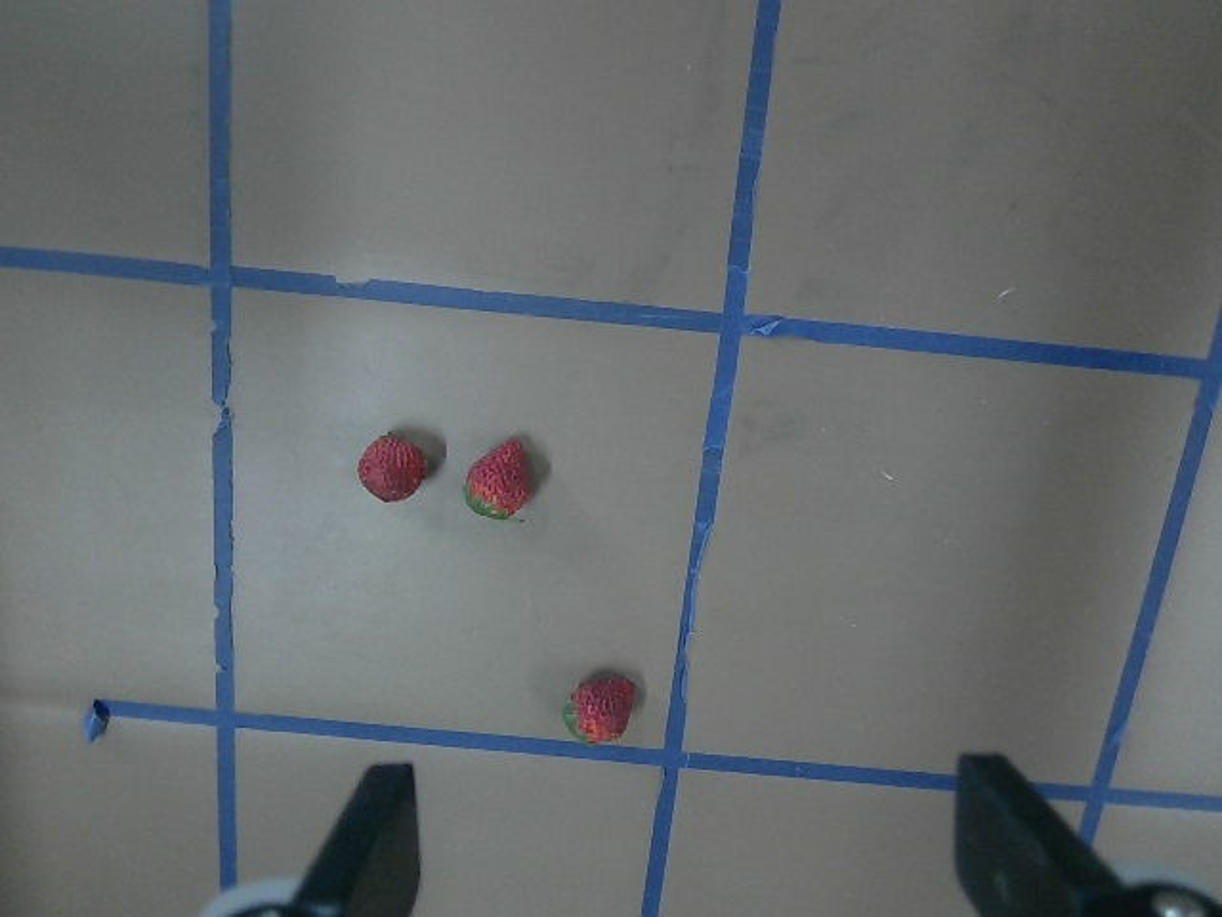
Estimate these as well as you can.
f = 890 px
the strawberry at [392, 467] depth from viewpoint: 41 cm.
the strawberry at [392, 467] width estimate: 3 cm.
